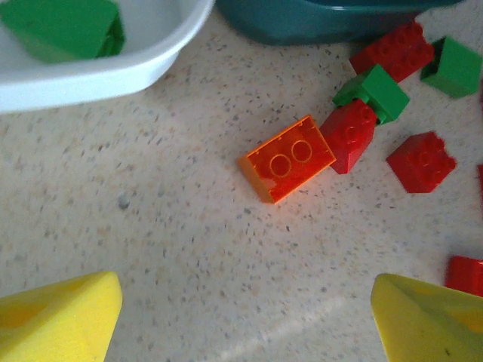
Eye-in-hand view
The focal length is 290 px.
Q1. Is it false that the white plastic tray near (160, 26) sits left of the photo's centre?
A) yes
B) no
A1. B

Q2. Which side, left or right, should the arm veer to avoid clipping the white plastic tray near (160, 26)?
A) right
B) left
A2. A

